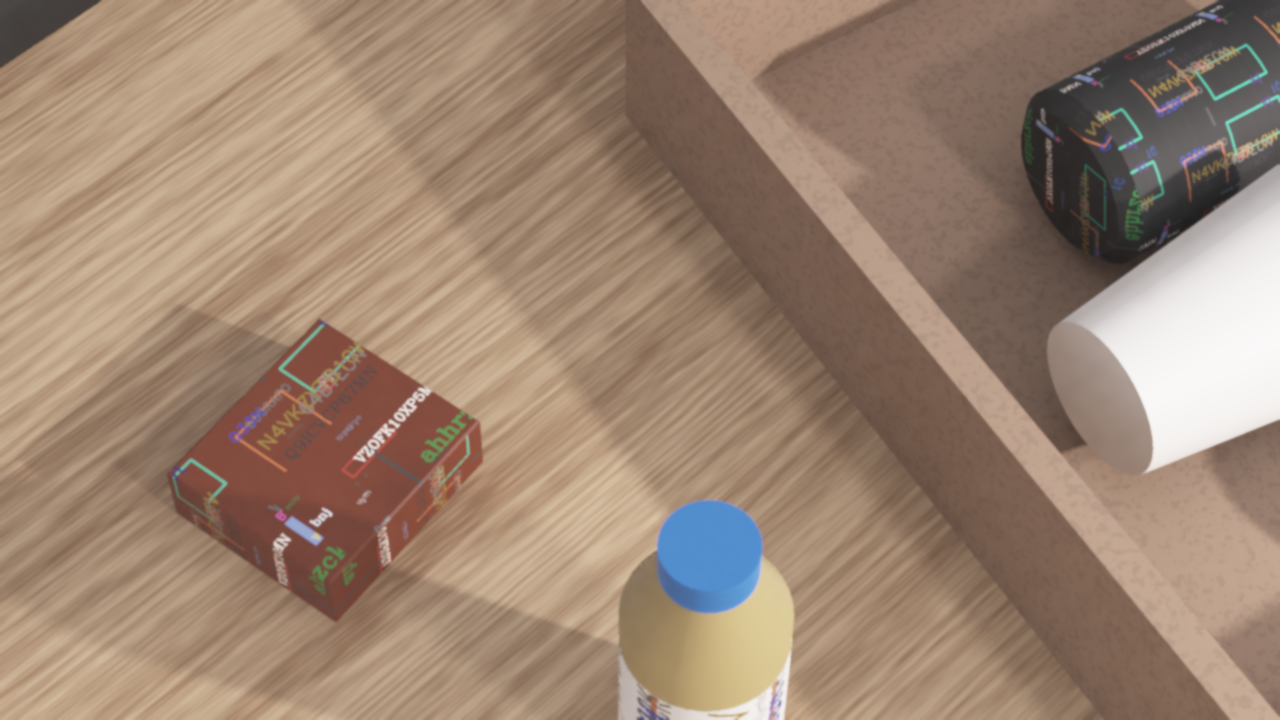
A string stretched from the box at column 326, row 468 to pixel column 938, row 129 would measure 27.2 centimeters.
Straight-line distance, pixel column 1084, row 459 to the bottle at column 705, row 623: 21.3 centimeters.
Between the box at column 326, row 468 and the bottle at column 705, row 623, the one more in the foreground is the bottle.
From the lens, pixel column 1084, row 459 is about 96.8 centimeters away.
